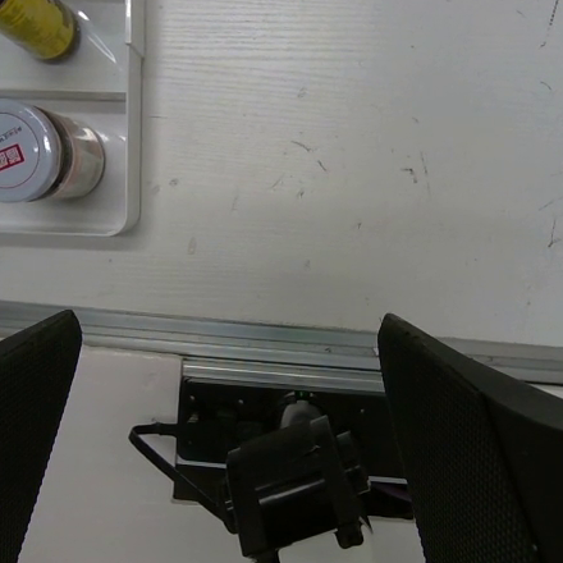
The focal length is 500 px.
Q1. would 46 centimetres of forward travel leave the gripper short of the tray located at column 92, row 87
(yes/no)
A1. No

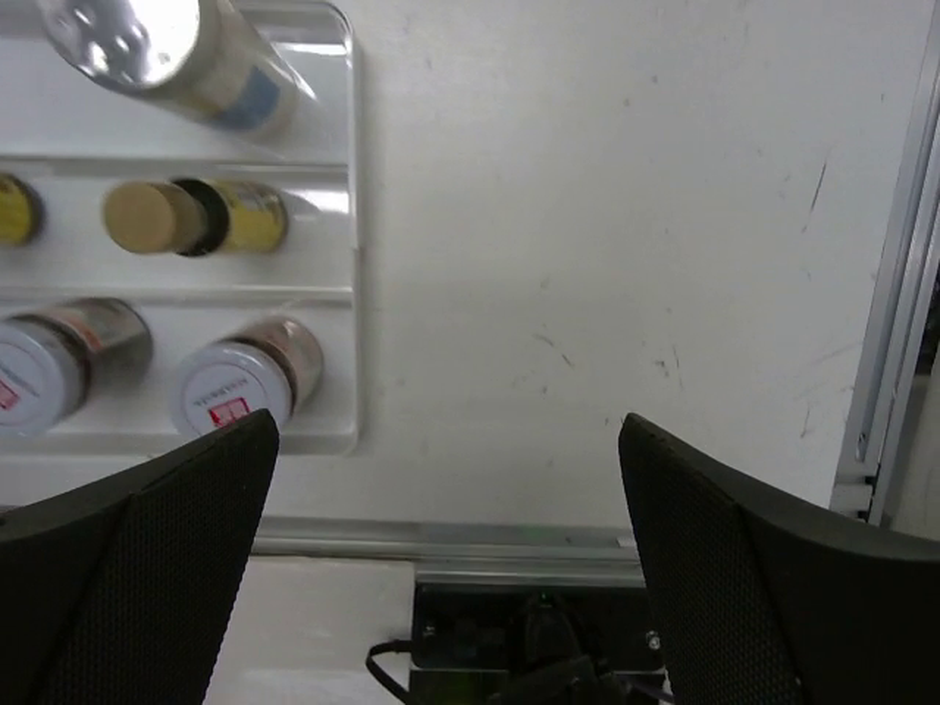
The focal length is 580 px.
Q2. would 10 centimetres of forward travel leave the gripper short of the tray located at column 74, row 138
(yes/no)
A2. Yes

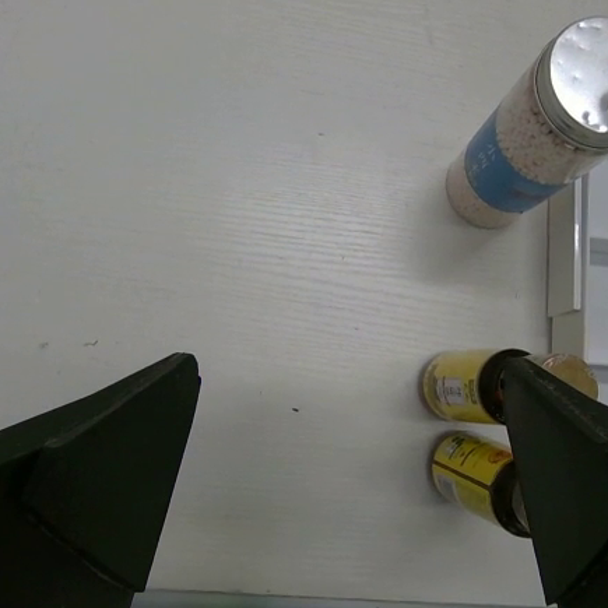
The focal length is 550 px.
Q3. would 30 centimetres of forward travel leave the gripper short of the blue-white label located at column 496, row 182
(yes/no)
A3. No

